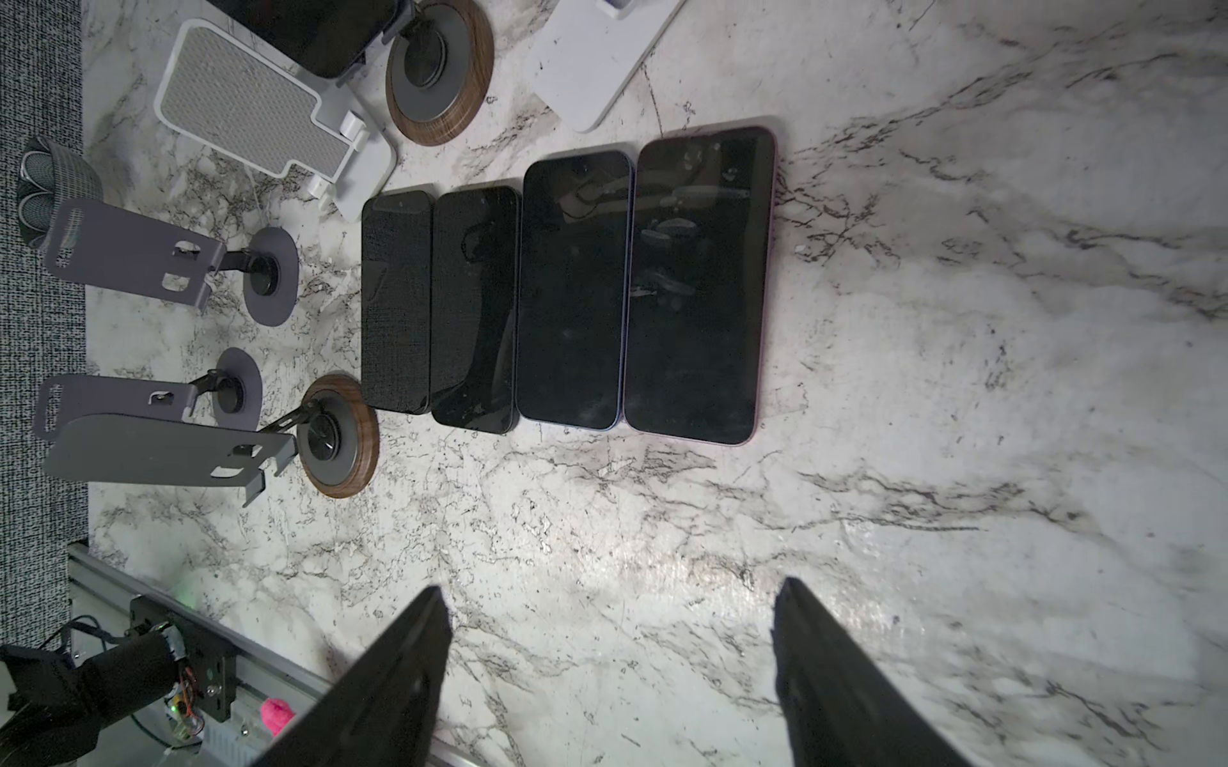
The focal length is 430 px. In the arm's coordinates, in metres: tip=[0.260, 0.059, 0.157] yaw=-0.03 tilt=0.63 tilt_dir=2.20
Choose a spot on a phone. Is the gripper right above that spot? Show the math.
Phone: pixel (701, 235)
Spot straight below the gripper: (704, 473)
Error right in the image ≈ 0.002 m
Error up in the image ≈ 0.115 m
Image right, in the arm's axes = (cos(yaw), sin(yaw)) = (cos(-0.03), sin(-0.03)) = (1.000, -0.030)
Image up, in the arm's axes = (-sin(yaw), cos(yaw)) = (0.030, 1.000)
Move = error right × image right + error up × image up = 0.002 × (1.000, -0.030) + 0.115 × (0.030, 1.000) = (0.005, 0.115) m
New position = tip + move = (0.260, 0.059) + (0.005, 0.115) = (0.265, 0.174) m
Distance to move = √(0.005² + 0.115²) = 0.115 m
Lined up (within 0.02 m)? 0.115 ≥ 0.02, so no
